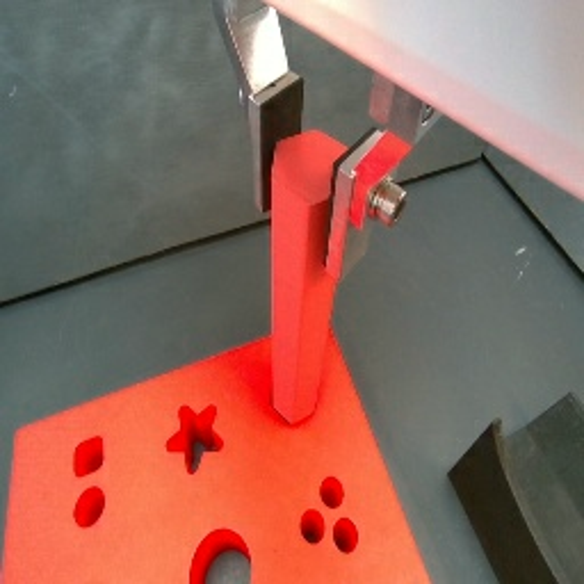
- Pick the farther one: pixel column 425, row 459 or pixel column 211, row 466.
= pixel column 425, row 459
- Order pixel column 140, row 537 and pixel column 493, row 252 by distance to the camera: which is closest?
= pixel column 140, row 537
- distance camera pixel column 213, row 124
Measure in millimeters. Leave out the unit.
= 377
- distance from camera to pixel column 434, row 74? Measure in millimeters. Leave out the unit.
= 68
